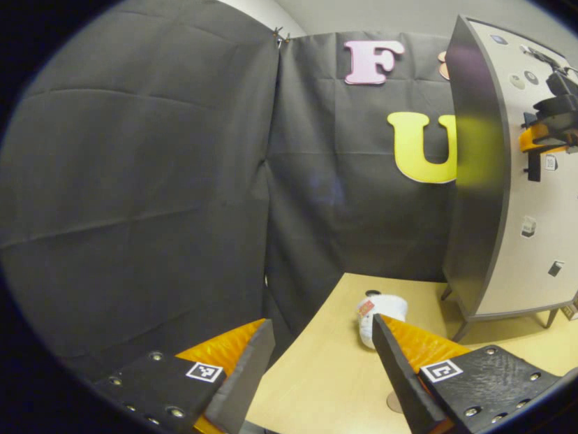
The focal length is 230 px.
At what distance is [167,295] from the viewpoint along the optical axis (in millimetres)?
612

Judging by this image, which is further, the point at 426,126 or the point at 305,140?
the point at 305,140

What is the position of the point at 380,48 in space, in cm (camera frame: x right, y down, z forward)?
(39.0, -91.0, 69.7)

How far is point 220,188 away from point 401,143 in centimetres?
71.2

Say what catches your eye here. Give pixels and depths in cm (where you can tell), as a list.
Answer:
- round coaster (395, 402)
- table (324, 401)
- cabinet (491, 184): 31.6 cm

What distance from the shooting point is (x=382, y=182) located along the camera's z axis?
0.804 m

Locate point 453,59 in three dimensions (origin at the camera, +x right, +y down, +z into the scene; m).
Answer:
(0.483, -0.562, 0.371)

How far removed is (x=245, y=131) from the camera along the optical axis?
0.824m

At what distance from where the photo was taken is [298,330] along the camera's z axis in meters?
1.105

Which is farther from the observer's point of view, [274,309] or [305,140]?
[274,309]

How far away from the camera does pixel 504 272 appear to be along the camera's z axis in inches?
11.02

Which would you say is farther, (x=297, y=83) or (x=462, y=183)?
(x=297, y=83)

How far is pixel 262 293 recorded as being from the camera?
94.6 centimetres

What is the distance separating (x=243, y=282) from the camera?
2.834 feet

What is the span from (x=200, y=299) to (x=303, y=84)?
1.100m

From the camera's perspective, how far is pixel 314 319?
1.992 feet

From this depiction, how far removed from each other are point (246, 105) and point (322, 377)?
105.1 cm

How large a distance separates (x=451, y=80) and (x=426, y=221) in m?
0.626
